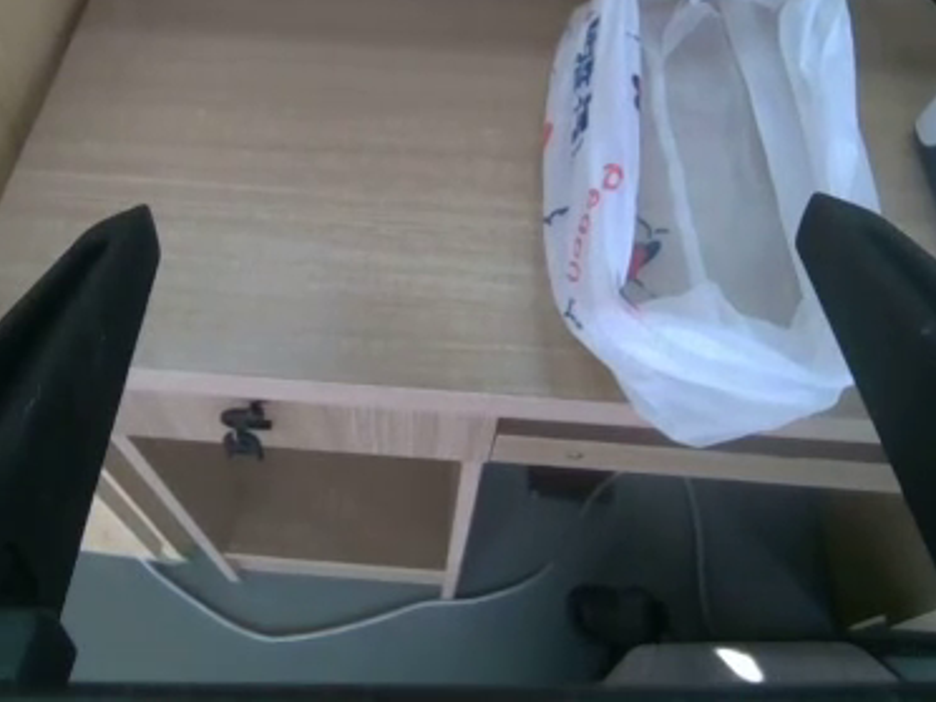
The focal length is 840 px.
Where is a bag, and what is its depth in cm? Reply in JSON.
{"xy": [703, 132], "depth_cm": 55.0}
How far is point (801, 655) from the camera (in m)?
1.019
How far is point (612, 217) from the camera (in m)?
0.404
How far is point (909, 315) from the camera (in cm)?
10.0
